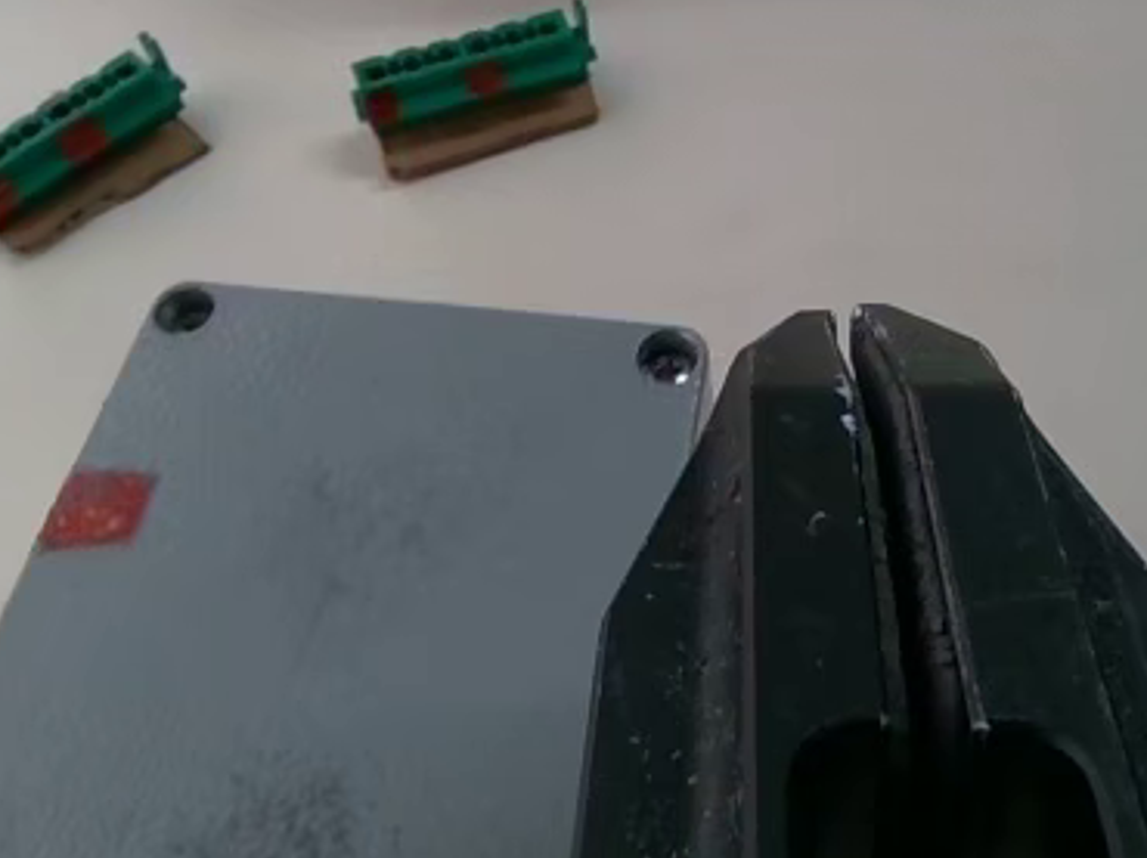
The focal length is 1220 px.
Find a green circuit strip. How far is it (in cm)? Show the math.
Location: (534, 54)
Edge pixels: (353, 105), (586, 38)
Size in the image = √((586 - 353)² + (105 - 38)²) = 242 px
True size ≈ 4.5 cm
Depth = focal length · true size / size in the image = 1220 · 4.5 / 242 = 22.7 cm
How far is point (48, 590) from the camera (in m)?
0.126
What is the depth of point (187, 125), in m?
0.237
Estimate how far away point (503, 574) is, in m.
0.126
